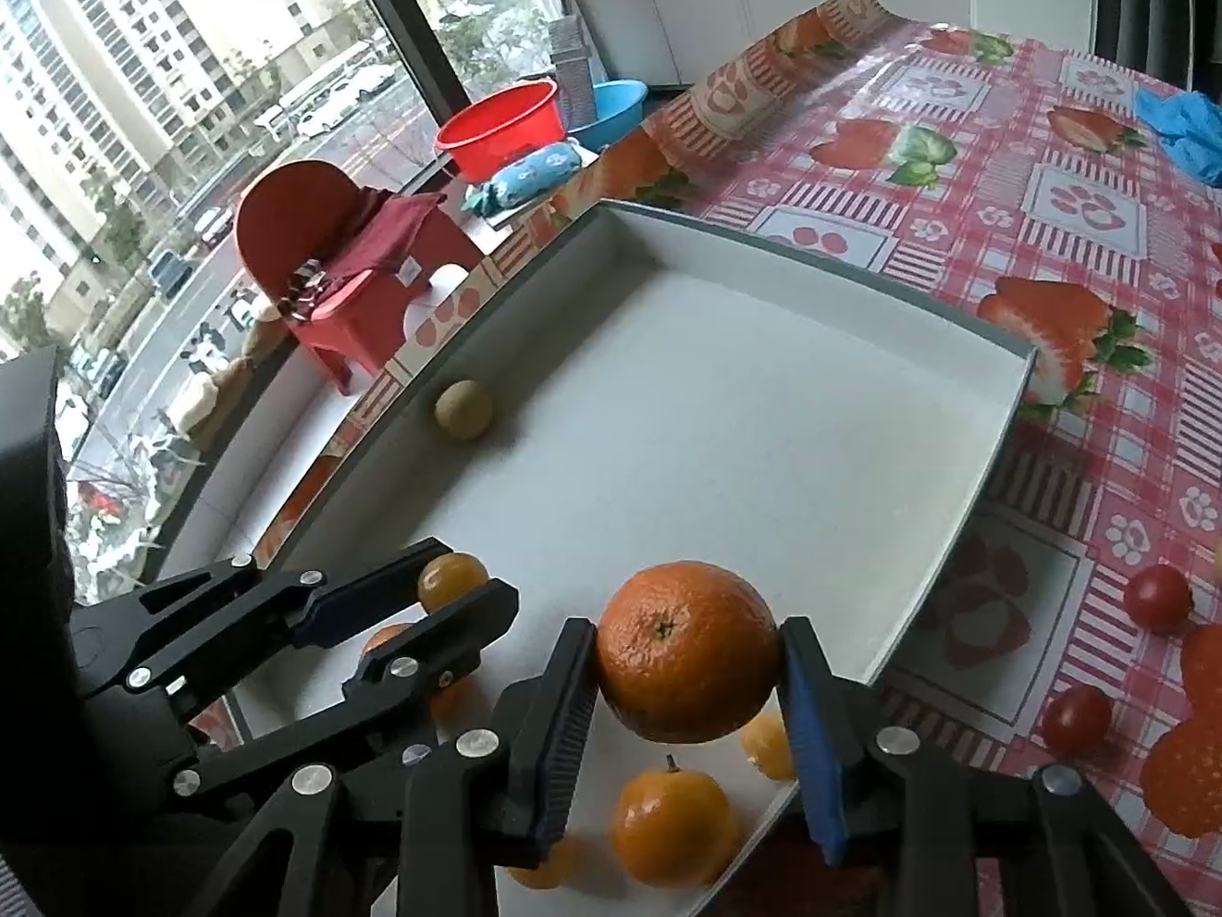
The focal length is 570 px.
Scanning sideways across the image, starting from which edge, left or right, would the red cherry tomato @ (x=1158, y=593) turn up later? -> left
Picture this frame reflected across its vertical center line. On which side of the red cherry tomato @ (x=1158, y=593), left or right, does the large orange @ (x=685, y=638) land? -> right
